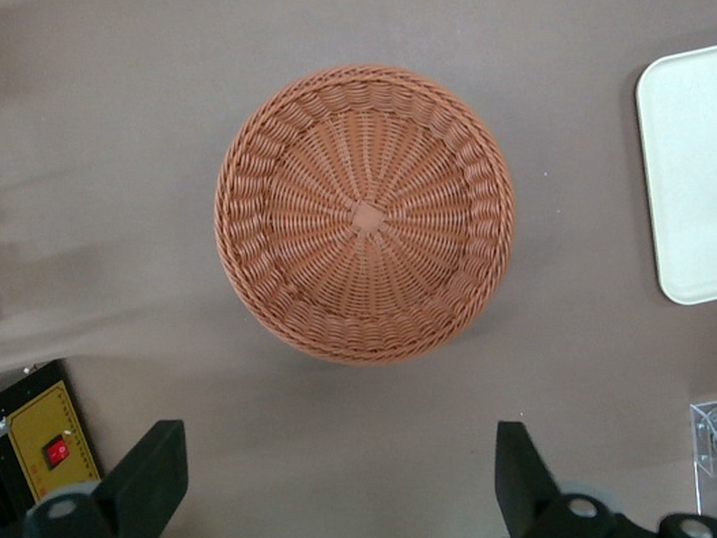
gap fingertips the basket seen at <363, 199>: 0.411 m
